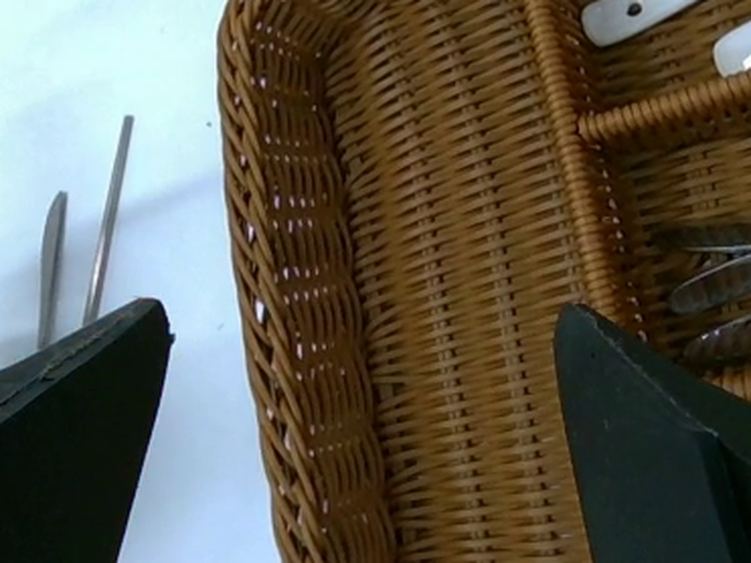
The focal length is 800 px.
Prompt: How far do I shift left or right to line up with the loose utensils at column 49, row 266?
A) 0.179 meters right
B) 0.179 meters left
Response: B)

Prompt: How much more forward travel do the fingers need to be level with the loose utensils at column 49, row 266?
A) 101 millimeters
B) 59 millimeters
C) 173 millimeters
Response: C)

